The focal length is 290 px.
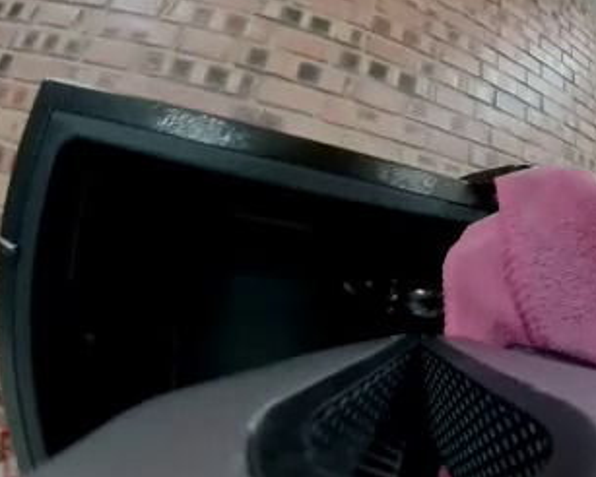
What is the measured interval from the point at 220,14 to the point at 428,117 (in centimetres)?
48.1

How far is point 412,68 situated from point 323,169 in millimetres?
531

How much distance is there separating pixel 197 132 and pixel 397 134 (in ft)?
1.55

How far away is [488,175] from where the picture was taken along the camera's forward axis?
0.611ft

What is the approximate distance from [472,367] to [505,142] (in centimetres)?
72.2

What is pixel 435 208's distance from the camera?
0.19 meters

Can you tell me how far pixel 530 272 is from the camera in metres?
0.07

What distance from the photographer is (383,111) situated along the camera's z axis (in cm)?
54.1

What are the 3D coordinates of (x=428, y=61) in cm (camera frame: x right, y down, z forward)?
(26.7, -40.6, 53.8)

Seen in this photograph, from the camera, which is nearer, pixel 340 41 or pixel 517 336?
pixel 517 336

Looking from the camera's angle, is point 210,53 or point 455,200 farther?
point 210,53

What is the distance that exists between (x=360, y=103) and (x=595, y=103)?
0.91 meters

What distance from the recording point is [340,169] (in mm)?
182

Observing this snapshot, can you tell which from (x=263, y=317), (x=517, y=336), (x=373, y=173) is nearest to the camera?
(x=517, y=336)

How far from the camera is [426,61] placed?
1.769 ft

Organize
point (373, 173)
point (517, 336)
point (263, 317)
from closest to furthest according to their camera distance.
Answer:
point (517, 336) < point (373, 173) < point (263, 317)

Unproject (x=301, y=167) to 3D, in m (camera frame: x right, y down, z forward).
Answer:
(0.001, -0.043, 0.181)

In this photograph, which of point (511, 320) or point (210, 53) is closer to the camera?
point (511, 320)

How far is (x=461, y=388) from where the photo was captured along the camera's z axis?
75 mm

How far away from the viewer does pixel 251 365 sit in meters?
0.50

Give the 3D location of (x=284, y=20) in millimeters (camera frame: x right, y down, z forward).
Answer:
(-60, -428, 516)

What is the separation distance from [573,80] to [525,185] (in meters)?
1.06

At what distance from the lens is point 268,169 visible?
0.18 meters
